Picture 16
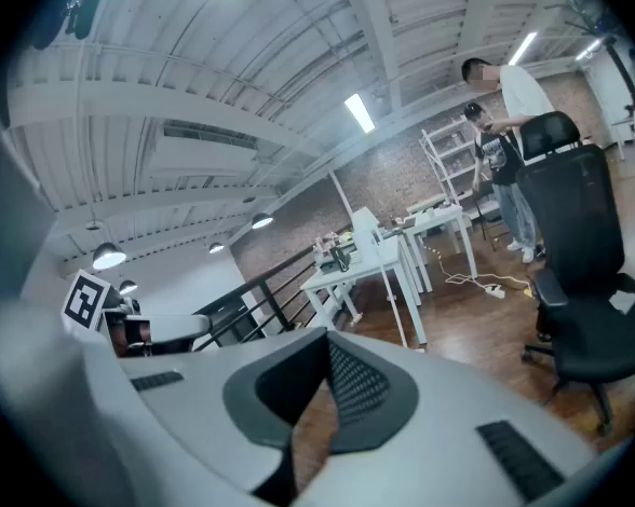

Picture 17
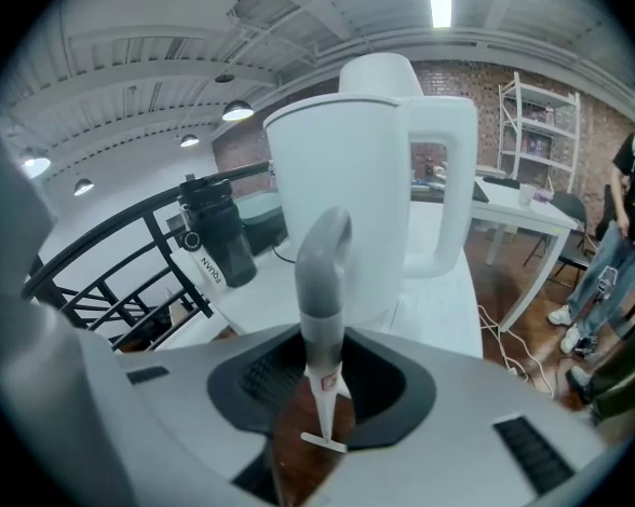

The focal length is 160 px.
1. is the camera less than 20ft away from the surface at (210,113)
Yep.
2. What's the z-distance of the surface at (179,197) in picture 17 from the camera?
That's 0.6ft.
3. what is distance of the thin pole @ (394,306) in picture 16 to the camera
3.1ft, roughly.
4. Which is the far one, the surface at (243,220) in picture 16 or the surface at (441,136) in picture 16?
The more distant is the surface at (243,220) in picture 16.
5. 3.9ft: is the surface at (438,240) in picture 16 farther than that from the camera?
Yep.
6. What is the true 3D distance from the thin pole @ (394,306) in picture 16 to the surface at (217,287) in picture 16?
Close to 21.7ft.
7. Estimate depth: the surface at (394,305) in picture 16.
I'd say 3.1ft.
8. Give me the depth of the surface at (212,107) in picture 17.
I'd say 9.8ft.
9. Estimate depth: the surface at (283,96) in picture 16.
Its depth is about 5.4ft.
